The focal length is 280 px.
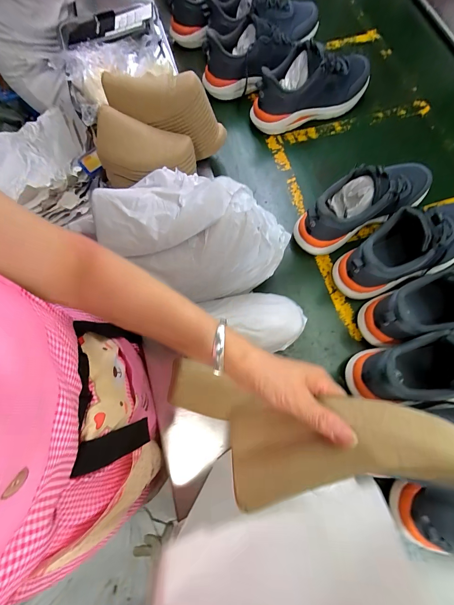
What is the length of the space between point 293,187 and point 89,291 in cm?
57.0

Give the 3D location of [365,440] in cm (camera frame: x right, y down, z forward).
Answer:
(11.9, 11.9, 24.5)

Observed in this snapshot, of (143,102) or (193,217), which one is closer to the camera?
(193,217)

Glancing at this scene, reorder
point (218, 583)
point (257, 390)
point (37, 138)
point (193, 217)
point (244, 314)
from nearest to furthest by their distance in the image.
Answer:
1. point (218, 583)
2. point (257, 390)
3. point (193, 217)
4. point (244, 314)
5. point (37, 138)

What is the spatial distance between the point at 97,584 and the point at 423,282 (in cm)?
116.0

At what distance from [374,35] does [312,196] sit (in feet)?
1.931

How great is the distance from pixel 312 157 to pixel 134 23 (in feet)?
1.907

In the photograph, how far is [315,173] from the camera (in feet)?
2.393

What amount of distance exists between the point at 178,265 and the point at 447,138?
80.5 cm

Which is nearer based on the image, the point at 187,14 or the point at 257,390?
the point at 257,390

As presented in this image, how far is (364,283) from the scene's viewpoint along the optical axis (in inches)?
21.61

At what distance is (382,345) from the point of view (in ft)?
1.736

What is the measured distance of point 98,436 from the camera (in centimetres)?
31.9

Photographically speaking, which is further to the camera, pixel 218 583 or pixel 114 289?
pixel 114 289

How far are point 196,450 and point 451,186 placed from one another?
0.841m

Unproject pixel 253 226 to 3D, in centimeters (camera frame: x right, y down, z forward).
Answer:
(4.1, -11.7, 43.9)

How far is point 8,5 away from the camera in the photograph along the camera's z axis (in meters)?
0.782

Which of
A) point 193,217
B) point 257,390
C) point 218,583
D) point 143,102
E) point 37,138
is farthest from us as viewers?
point 37,138

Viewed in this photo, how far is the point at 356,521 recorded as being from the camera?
16.1 cm

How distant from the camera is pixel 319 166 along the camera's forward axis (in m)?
0.729

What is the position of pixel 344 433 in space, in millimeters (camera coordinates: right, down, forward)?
(100, 111, 240)

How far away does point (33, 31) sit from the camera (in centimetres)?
81.5

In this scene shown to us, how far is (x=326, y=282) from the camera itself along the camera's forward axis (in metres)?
0.610
